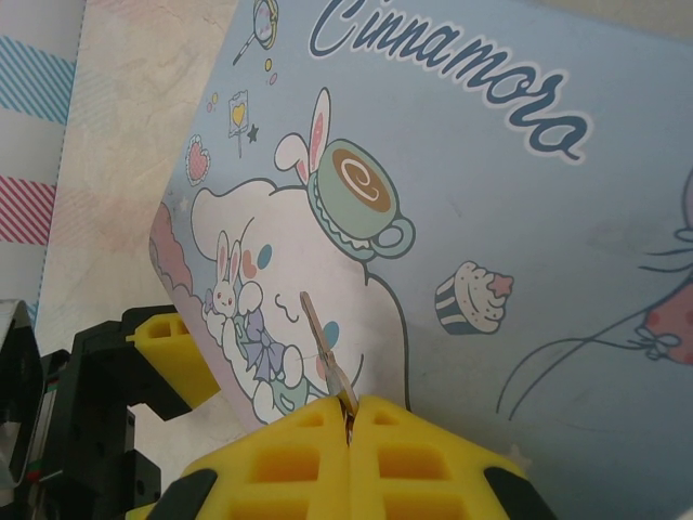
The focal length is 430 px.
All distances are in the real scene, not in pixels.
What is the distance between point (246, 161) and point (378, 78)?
2.15 inches

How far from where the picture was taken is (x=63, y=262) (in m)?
0.504

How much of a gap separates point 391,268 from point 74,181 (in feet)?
1.744

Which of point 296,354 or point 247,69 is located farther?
point 247,69

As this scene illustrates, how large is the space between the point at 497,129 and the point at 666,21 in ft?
0.313

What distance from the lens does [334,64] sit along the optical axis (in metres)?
0.111

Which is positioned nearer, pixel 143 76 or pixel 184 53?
pixel 184 53

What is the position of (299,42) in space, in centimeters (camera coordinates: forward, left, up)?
(12.2, 1.2, 6.3)

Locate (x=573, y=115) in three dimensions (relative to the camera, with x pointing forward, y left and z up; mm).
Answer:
(72, -40, 25)

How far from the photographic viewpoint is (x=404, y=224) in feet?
0.308

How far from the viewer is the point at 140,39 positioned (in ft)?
1.324

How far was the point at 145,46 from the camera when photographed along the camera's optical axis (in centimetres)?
39.4

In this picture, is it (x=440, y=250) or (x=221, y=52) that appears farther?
(x=221, y=52)

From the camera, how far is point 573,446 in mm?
70

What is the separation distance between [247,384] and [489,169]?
90 mm

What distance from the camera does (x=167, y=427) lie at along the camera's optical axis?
30.7 cm

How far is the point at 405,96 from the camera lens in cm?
9.6
